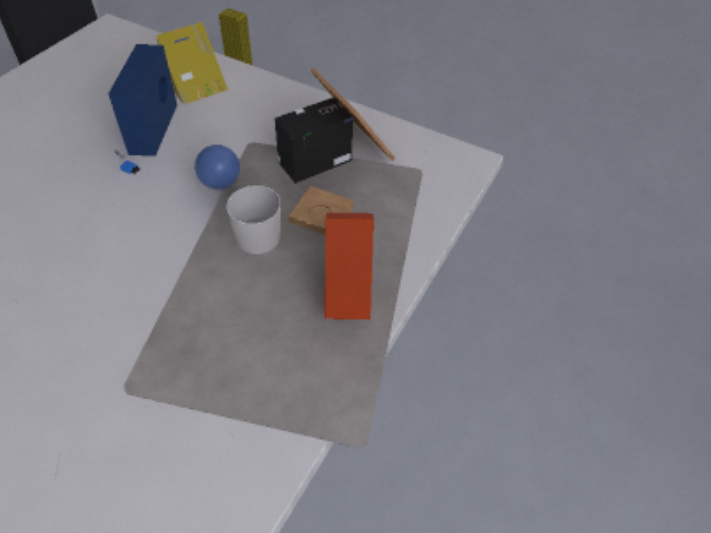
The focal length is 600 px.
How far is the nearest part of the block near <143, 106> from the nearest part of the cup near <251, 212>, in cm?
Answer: 21.4 cm.
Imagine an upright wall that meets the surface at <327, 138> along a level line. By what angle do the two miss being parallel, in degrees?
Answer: 0 degrees.
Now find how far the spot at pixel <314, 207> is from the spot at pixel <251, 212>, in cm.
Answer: 9.2 cm.
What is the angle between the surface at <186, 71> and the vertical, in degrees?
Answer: 39 degrees.
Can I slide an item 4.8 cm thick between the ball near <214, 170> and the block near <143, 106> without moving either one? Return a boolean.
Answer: True
